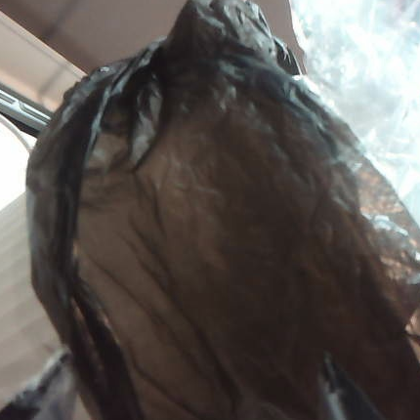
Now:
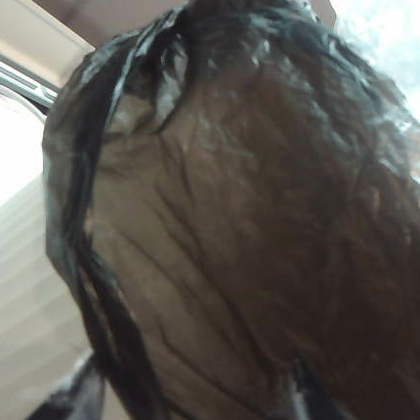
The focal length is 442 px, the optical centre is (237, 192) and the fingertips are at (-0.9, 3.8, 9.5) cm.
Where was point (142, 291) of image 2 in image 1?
[114, 318]
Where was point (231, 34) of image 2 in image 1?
[201, 79]
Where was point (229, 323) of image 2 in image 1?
[196, 349]
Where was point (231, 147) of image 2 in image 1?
[200, 185]
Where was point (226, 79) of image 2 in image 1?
[196, 123]
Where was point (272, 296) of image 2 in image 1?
[236, 323]
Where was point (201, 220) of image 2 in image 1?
[172, 252]
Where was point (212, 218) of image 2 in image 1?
[182, 250]
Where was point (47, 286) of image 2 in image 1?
[26, 309]
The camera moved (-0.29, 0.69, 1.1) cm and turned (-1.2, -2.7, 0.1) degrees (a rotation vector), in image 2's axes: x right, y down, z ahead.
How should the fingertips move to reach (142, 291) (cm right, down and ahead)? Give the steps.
Same point in image 1: (114, 318)
Lens distortion: small
With the camera's turn undone = (114, 318) rotated by (1.2, 2.7, -0.1) degrees = (137, 307)
Parallax in y = 307 − 291 = 16 px
Pixels from centre = 307 − 192 = 115 px
Depth = (focal length × move down − pixels from centre × move ahead) / parallax = (442 × 0.69 − 115 × 1.1) / 16 = (304.98 − 126.5) / 16 = 178.48 / 16 = 11.2 cm
Right of the camera = (x − centre x) × depth / focal length = (142 − 237) × 11.2 / 442 = -2.4 cm
Down from the camera = (y − centre y) × depth / focal length = (291 − 192) × 11.2 / 442 = 2.5 cm
From the fingertips = (right, down, depth) − fingertips = (-2.4, 2.5, 11.2) − (-0.9, 3.8, 9.5) = (-1.5, -1.3, 1.7) cm
Would closing now pinch that exact spot? no
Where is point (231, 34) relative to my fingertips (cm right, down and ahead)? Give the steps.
Same point in image 1: (201, 79)
Lens distortion: small
With the camera's turn undone = (201, 79) rotated by (1.2, 2.7, -0.1) degrees = (222, 69)
Parallax in y = 69 − 34 = 35 px
Pixels from centre = 69 − 192 = -123 px
Depth = (focal length × move down − pixels from centre × move ahead) / parallax = (442 × 0.69 − (-123) × 1.1) / 35 = (304.98 − (-135.3)) / 35 = 440.28 / 35 = 12.6 cm
Right of the camera = (x − centre x) × depth / focal length = (231 − 237) × 12.6 / 442 = -0.2 cm
Down from the camera = (y − centre y) × depth / focal length = (34 − 192) × 12.6 / 442 = -4.5 cm
From the fingertips = (right, down, depth) − fingertips = (-0.2, -4.5, 12.6) − (-0.9, 3.8, 9.5) = (0.7, -8.3, 3.1) cm
Would closing now pinch that exact spot? no
